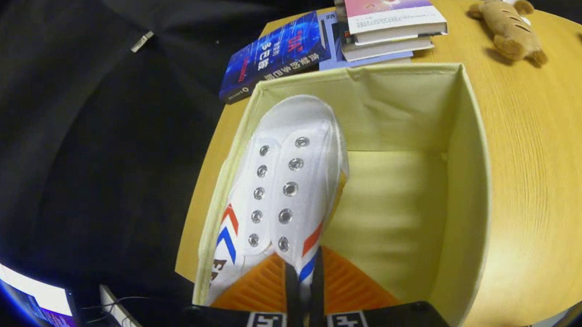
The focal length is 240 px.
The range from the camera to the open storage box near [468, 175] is 6 inches.
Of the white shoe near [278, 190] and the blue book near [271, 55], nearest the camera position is the white shoe.
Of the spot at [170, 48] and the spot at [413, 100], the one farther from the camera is the spot at [170, 48].
